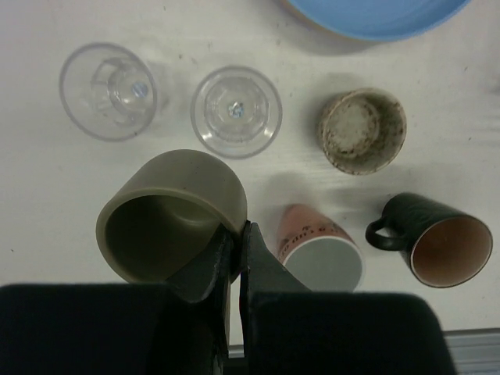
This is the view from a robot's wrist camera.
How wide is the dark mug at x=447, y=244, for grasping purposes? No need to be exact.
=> 6 cm
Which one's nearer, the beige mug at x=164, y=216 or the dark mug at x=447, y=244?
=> the beige mug
